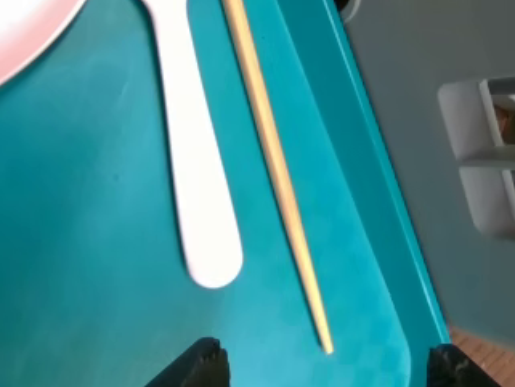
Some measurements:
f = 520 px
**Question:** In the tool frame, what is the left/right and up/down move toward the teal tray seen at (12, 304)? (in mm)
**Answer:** 106 left / 42 down

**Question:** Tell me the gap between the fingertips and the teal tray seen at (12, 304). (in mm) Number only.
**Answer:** 131

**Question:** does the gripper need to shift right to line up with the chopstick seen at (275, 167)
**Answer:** no

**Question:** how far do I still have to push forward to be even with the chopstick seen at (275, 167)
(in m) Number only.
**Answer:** 0.121

